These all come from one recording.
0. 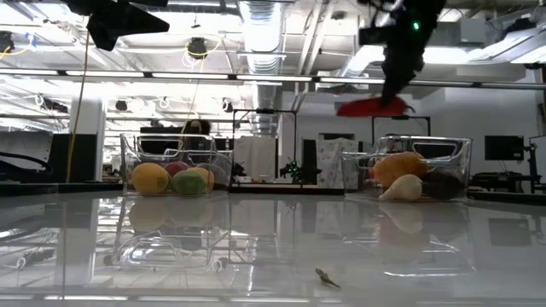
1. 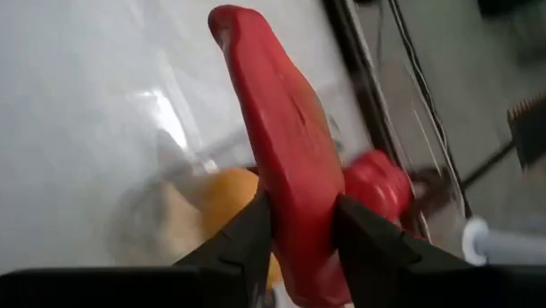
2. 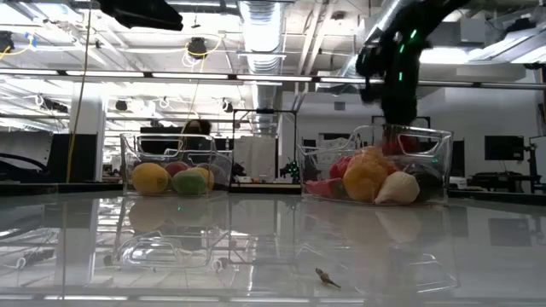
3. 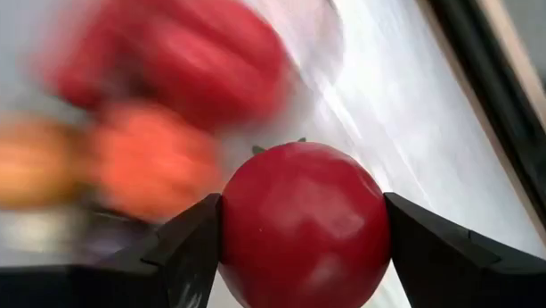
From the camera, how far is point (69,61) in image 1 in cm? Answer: 23.2 cm
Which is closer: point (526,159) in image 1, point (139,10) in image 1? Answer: Point (139,10) in image 1
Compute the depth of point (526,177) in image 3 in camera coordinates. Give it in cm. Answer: 21.3 cm
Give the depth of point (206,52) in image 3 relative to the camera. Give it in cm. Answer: 13.6 cm
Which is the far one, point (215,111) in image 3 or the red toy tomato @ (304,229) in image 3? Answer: Point (215,111) in image 3
